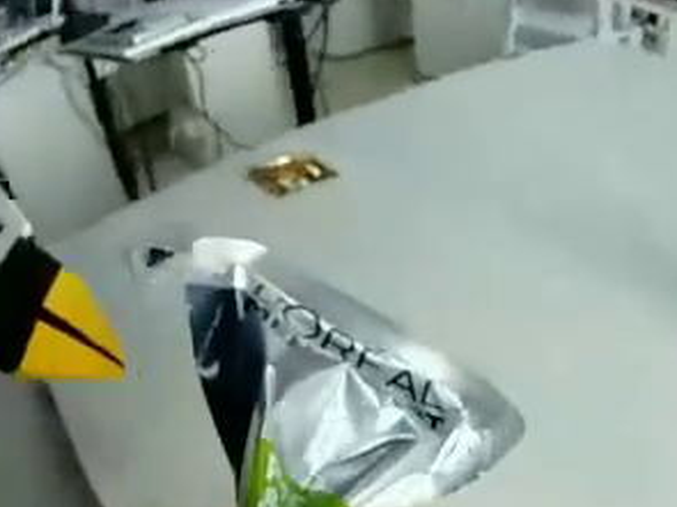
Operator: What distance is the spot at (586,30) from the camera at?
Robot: roughly 154.4 cm
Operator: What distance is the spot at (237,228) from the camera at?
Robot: roughly 35.2 cm
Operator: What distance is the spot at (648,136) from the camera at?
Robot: roughly 45.9 cm
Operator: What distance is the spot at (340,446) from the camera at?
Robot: roughly 10.7 cm
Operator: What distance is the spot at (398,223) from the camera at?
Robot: roughly 33.9 cm
